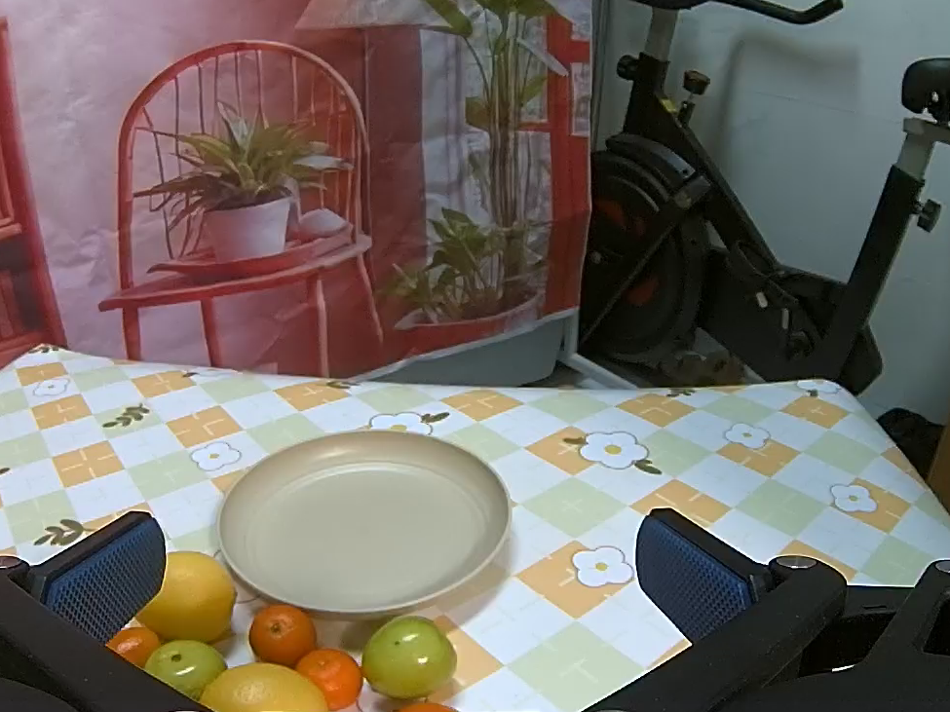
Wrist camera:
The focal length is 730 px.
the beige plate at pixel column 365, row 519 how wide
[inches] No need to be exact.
8
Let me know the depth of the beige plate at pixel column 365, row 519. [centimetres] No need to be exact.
50
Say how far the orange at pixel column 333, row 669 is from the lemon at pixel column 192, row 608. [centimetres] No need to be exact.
9
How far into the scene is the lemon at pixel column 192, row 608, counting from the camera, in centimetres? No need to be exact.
38
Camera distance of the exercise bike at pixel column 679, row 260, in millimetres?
1394
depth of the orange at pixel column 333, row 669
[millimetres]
354
